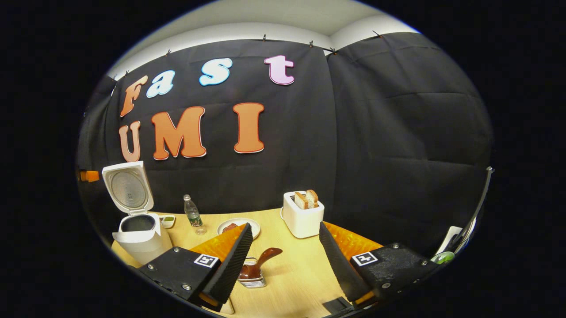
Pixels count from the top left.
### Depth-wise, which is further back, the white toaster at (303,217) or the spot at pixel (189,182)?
The spot at pixel (189,182) is farther.

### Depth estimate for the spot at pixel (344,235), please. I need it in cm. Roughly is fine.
The spot at pixel (344,235) sits about 10 cm away.

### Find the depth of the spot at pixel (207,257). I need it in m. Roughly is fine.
Approximately 0.06 m.

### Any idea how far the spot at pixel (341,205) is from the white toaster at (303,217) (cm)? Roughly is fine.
That's roughly 53 cm.

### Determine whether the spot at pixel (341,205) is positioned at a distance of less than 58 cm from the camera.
no

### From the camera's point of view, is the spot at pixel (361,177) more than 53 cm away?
yes

